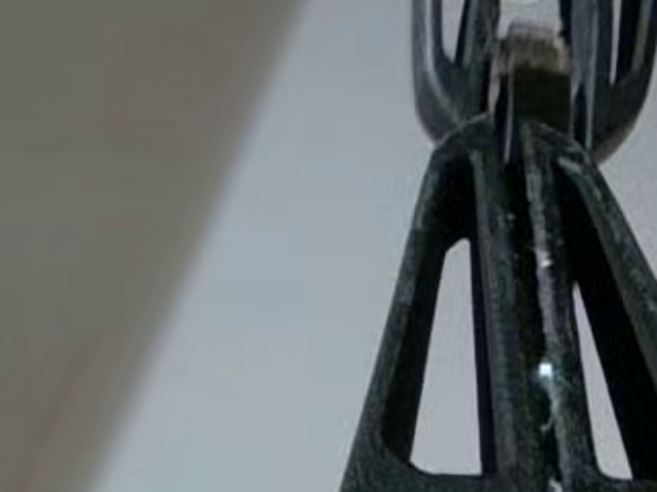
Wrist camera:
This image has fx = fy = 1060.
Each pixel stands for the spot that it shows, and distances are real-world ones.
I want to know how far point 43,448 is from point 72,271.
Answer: 7.9 centimetres
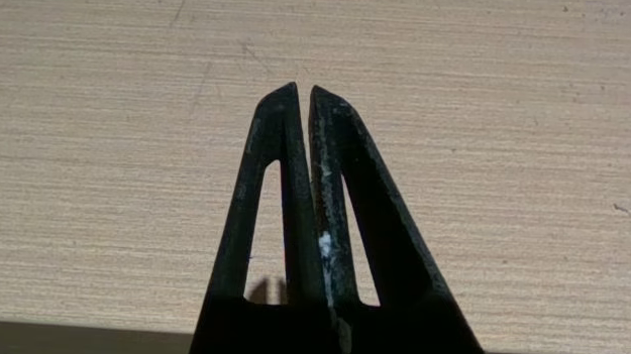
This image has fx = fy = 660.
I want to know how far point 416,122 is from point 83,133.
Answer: 16.1 centimetres
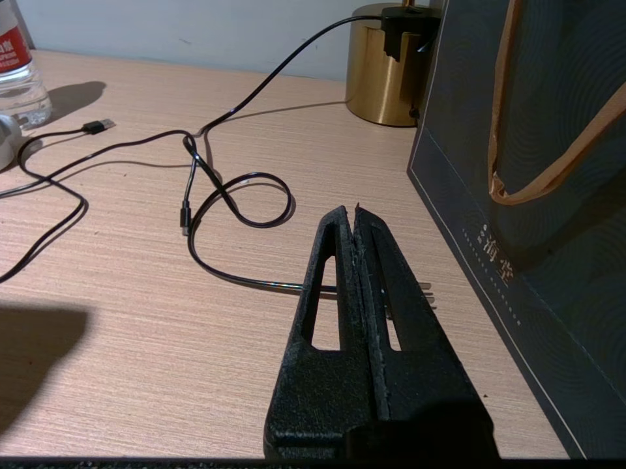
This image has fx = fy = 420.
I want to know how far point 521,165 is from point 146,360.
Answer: 25.1 centimetres
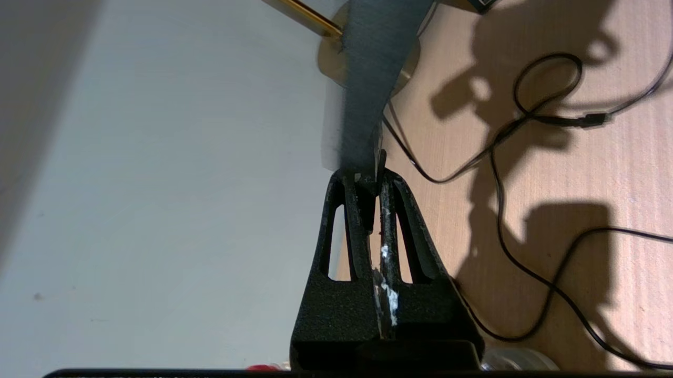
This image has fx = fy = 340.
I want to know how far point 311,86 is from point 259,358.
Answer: 42.5 centimetres
